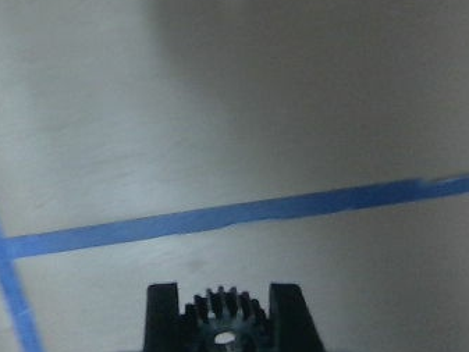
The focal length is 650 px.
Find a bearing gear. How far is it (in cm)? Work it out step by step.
Pixel: (227, 330)
Edges: (185, 342), (270, 336)
Span in the image = sqrt((270 - 185)^2 + (342 - 336)^2) = 85 px
Real span ≈ 1.8 cm
Distance from the camera = focal length * real span / span in the image = 650 * 1.8 / 85 = 13.8 cm
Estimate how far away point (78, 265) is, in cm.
27.2
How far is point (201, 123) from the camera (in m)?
0.250
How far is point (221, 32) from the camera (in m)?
0.238
